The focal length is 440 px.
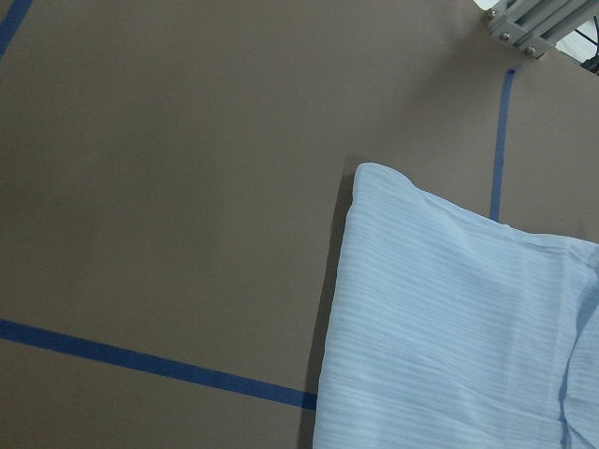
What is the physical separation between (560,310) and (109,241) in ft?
1.22

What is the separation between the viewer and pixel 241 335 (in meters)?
0.28

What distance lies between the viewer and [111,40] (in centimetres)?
30.5

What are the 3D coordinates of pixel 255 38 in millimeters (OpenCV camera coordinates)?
(-35, -150, 346)

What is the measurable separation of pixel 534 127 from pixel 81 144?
1.322ft

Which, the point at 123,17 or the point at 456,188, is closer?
the point at 123,17

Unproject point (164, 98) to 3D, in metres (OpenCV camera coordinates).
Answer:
(-0.096, -0.091, 0.307)

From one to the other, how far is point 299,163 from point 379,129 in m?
0.08

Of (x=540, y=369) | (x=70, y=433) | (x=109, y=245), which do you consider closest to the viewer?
(x=70, y=433)

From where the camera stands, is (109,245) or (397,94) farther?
(397,94)

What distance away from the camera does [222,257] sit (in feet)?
0.96

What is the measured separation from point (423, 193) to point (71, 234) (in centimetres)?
26.3

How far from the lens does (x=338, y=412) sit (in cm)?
28.9

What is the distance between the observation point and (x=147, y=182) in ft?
0.95

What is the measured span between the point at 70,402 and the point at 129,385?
0.03 meters

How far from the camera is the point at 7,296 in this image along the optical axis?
0.806 feet

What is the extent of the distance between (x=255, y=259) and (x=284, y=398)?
0.09m

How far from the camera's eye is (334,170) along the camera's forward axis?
34.0cm

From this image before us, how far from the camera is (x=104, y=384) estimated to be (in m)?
0.25

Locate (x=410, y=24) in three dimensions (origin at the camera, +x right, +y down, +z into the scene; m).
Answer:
(0.103, -0.189, 0.406)

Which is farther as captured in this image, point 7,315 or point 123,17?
point 123,17

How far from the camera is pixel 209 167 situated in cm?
30.5

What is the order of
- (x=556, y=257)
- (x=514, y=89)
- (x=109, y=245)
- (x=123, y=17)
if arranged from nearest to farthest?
(x=109, y=245), (x=123, y=17), (x=556, y=257), (x=514, y=89)
